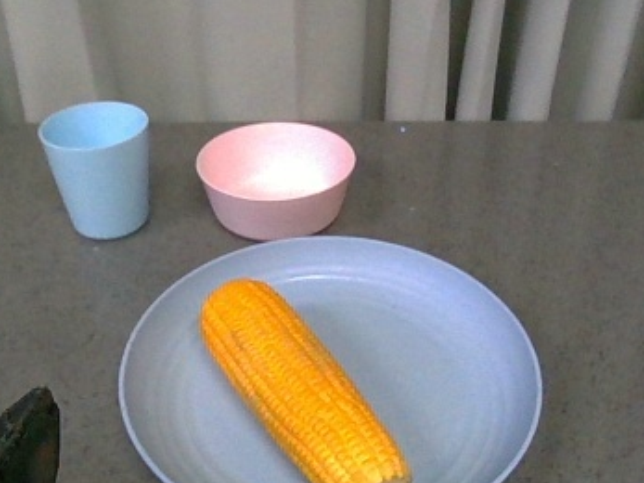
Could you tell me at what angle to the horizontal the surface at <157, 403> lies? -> 34 degrees
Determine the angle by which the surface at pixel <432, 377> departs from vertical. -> 89 degrees
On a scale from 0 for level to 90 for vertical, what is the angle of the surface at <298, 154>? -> 62 degrees
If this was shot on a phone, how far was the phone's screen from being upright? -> 34 degrees
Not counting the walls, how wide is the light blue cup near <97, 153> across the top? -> 0.068 m
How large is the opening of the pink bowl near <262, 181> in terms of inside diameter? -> 0.106 m
